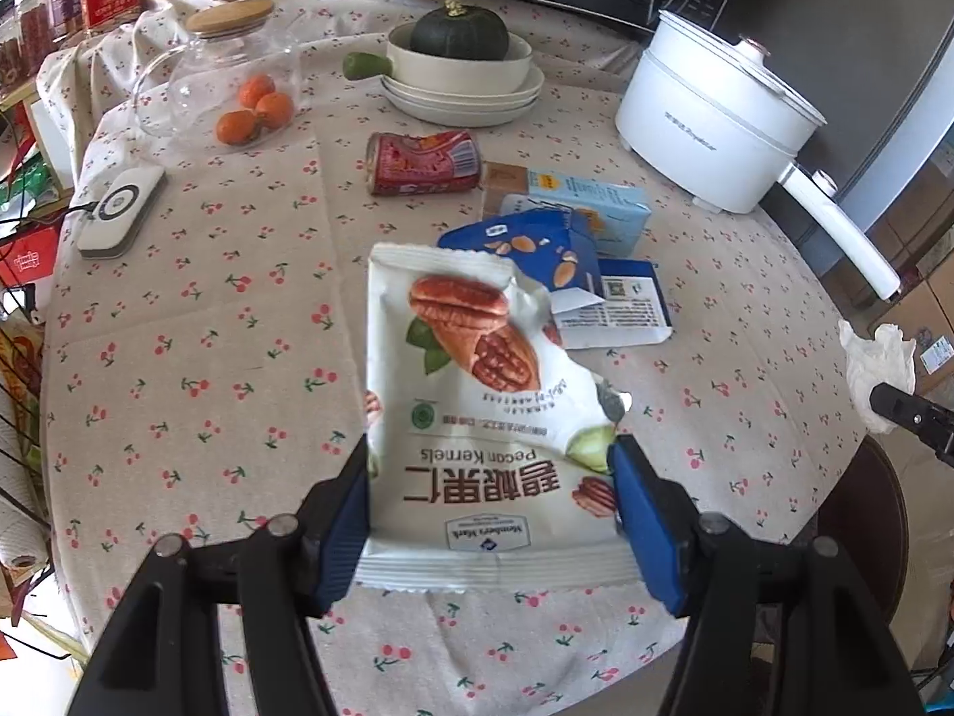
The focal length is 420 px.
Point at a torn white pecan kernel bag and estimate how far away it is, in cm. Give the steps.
Pixel: (489, 433)
Edge pixels: (367, 415), (614, 425)
Size in the image = sqrt((614 - 367)**2 + (425 - 415)**2) = 247 px
Real size ~ 6.6 cm
Distance from the camera = focal length * real size / size in the image = 420 * 6.6 / 247 = 11.2 cm
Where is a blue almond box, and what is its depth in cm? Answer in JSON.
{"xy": [549, 244], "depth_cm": 24.3}
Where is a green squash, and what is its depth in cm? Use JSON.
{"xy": [459, 31], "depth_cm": 31.3}
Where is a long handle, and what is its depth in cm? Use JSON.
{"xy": [797, 183], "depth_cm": 36.5}
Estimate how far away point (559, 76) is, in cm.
49.7
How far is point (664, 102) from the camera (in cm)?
36.2
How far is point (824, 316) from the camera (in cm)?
38.3
